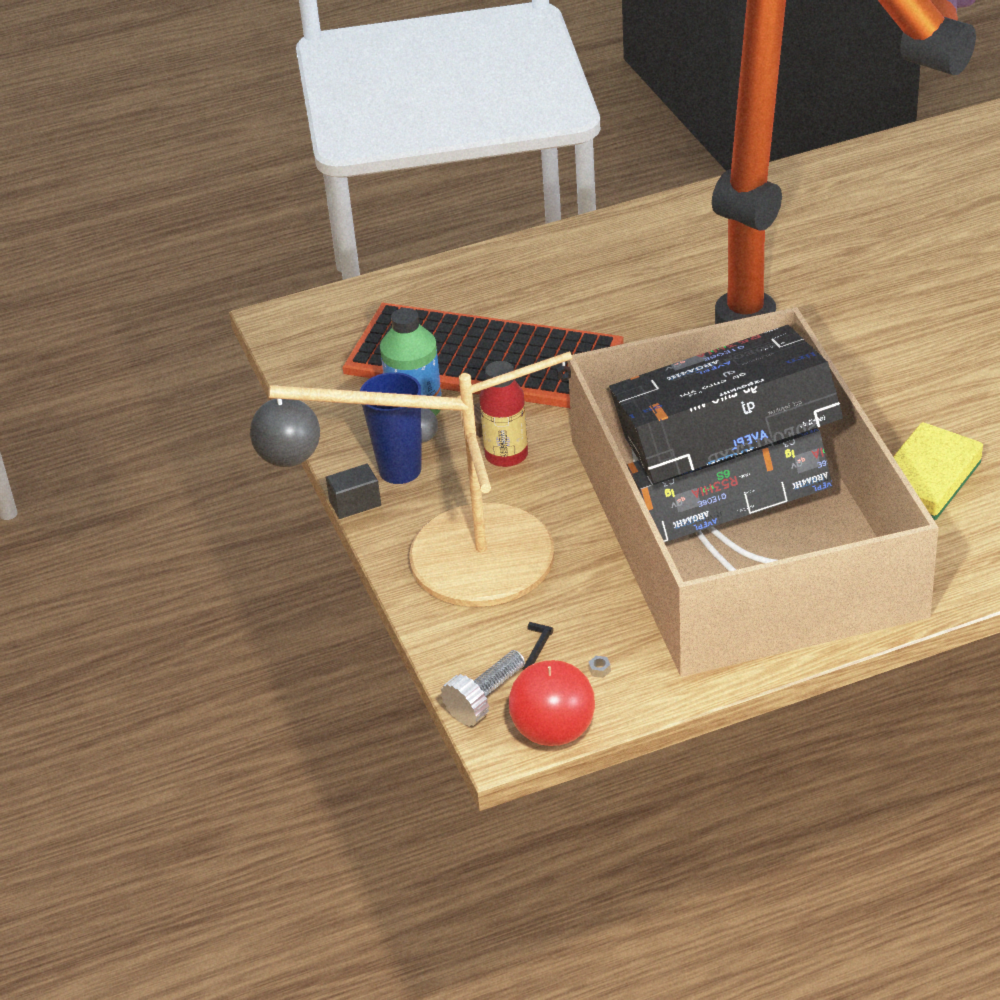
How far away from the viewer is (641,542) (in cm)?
212.8

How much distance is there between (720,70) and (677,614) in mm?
2025

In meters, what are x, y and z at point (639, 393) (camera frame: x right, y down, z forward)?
(0.141, -0.108, 2.165)

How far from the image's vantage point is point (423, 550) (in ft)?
7.311

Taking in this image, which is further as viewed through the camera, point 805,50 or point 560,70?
point 805,50

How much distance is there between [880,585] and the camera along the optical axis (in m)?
2.076

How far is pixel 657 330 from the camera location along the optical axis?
8.243 ft

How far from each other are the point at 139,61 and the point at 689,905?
2.445m

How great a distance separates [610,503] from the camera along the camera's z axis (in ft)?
7.334

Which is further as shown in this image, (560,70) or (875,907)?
(560,70)

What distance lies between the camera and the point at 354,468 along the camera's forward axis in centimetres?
229.9

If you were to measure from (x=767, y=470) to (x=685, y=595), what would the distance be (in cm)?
22.2

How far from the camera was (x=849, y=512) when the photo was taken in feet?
7.367

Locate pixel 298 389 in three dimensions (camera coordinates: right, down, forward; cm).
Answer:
(-19.3, -10.6, 205.5)

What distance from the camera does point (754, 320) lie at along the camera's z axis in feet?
7.600

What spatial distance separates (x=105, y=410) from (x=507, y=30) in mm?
909
